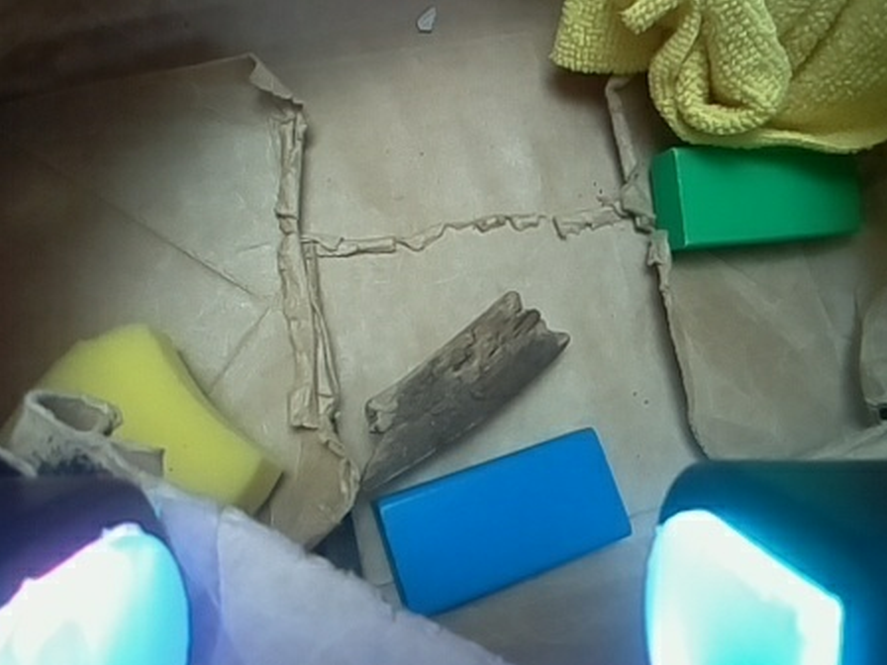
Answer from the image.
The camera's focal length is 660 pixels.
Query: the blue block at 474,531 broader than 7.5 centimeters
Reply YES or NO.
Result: NO.
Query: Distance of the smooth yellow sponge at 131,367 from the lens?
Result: 14.7 centimeters.
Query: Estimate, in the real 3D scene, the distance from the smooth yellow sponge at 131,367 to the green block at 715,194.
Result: 16.4 centimeters.
